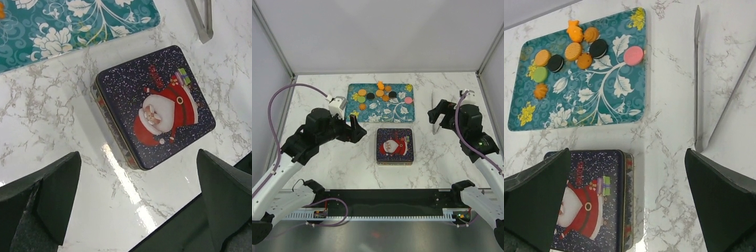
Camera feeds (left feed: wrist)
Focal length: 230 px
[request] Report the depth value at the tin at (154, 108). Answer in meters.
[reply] about 0.360 m
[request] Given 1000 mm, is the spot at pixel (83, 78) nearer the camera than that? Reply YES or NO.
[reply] YES
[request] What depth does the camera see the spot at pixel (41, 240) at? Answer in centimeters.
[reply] about 9.2 cm
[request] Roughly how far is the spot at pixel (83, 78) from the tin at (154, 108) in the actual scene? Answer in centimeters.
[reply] about 13.4 cm
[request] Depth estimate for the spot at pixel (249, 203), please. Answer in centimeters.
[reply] about 7.5 cm
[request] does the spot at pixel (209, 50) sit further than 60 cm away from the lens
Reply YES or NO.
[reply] NO
